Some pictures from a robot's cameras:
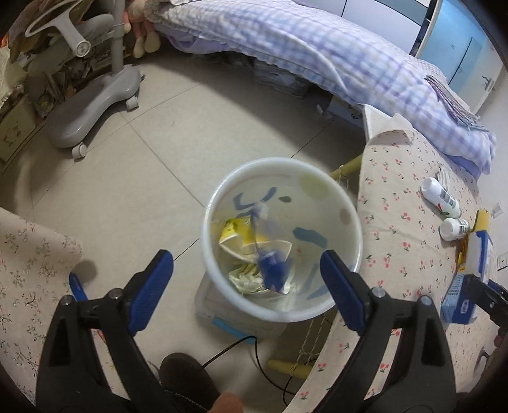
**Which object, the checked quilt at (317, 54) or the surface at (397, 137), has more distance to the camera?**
The checked quilt at (317, 54).

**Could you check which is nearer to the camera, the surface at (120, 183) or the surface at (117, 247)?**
The surface at (117, 247).

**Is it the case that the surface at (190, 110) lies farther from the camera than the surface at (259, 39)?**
Yes.

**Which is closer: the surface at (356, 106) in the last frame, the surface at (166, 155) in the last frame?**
The surface at (356, 106) in the last frame.

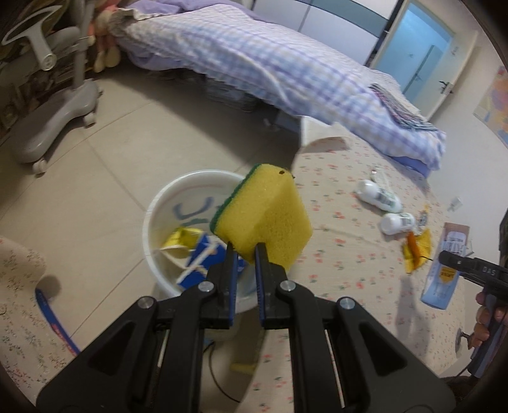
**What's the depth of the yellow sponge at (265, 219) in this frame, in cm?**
13.9 centimeters.

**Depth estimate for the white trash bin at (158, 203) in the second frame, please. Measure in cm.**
22.3 centimeters.

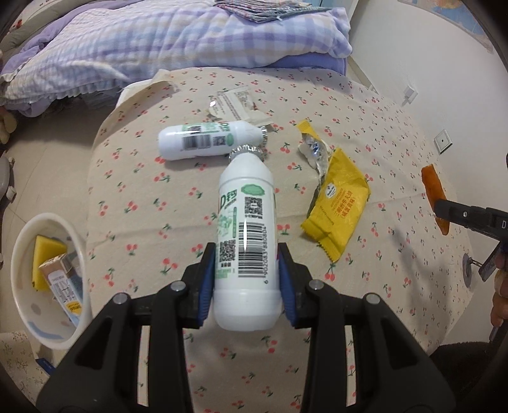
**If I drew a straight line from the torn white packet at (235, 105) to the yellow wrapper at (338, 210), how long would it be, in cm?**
18.3 centimeters.

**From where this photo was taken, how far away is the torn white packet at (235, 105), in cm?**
23.7 centimeters.

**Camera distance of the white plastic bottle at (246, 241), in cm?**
9.8 centimeters.

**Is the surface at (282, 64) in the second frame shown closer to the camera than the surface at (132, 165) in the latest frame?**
No.

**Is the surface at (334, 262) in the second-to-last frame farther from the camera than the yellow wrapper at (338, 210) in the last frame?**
Yes.

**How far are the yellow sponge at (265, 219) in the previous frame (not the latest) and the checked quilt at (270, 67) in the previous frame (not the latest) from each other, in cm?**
55.5 centimeters.

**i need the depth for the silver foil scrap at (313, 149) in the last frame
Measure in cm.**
21.9 centimeters.

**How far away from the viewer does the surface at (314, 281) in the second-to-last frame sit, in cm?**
21.4 centimeters.

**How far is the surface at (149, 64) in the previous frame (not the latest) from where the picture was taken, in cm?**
74.5 centimeters.

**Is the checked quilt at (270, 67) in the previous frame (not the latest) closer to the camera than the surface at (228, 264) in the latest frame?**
No.

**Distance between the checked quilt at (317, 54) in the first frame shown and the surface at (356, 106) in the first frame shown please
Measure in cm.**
19.0 centimeters.

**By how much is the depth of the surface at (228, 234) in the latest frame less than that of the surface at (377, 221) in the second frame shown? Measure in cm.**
18.8 centimeters.

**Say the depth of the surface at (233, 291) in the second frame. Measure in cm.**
7.9 centimeters.

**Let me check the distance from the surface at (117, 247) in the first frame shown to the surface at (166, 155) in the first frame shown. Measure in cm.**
33.3 centimeters.

